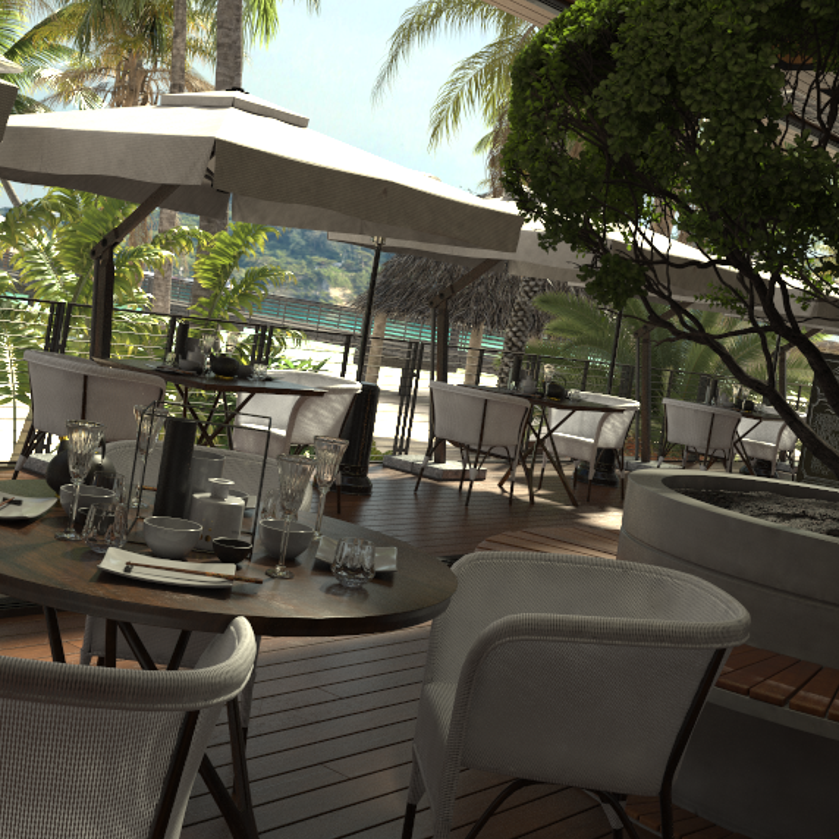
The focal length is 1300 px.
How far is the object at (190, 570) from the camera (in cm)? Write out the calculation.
Endpoints: (100, 560), (261, 582)
True span: about 29.4 cm
Span in pixels = sqrt((261 - 100)^2 + (582 - 560)^2) = 162 px
Distance from the camera = focal length * true span / span in pixels = 1300 * 29.4 / 162 = 235.9 cm
